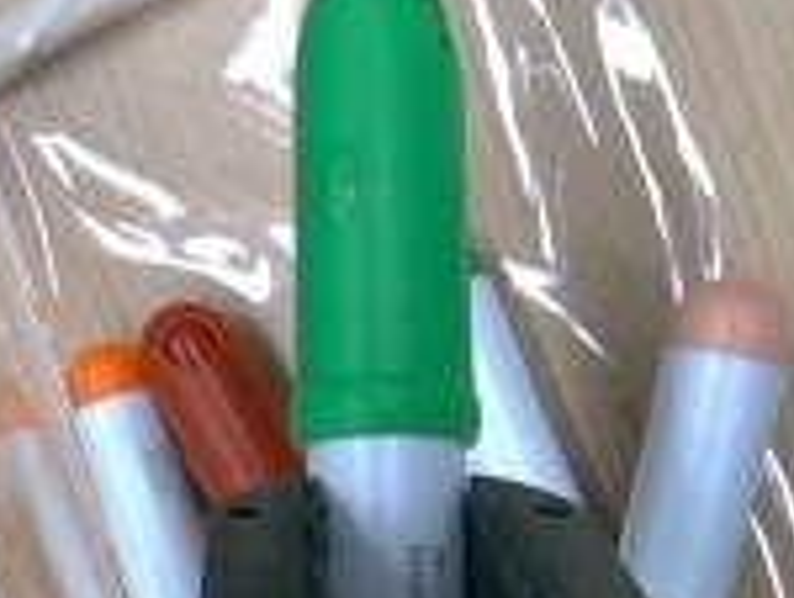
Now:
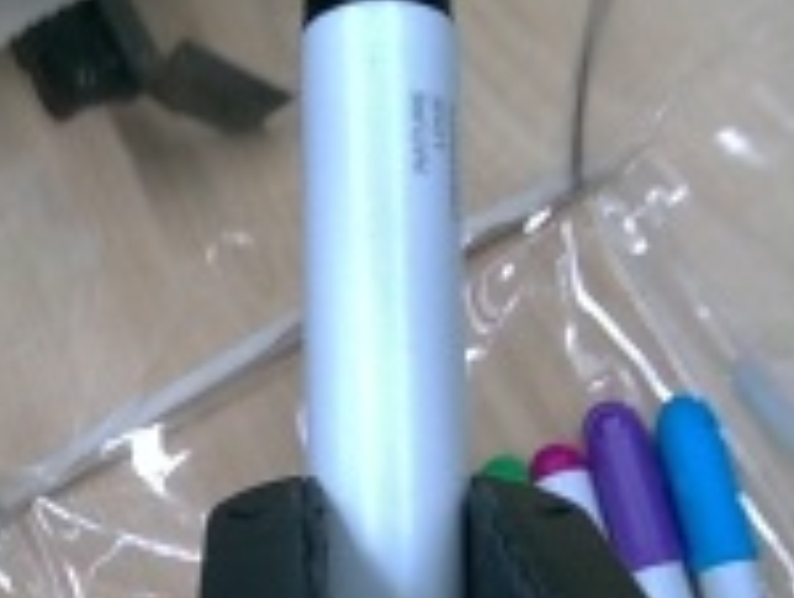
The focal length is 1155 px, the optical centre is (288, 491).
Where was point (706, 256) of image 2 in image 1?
out of view
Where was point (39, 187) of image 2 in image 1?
out of view
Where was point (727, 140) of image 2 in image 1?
out of view
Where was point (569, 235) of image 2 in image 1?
out of view
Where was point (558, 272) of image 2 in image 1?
out of view
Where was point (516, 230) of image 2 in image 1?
out of view
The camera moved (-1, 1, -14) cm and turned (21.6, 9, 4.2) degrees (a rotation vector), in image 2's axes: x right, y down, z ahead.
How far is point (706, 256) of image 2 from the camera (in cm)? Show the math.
In image 1: out of view, so can't triangulate
Depth ≈ 32.7 cm
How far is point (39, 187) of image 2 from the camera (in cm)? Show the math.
In image 1: out of view, so can't triangulate
Depth ≈ 37.0 cm
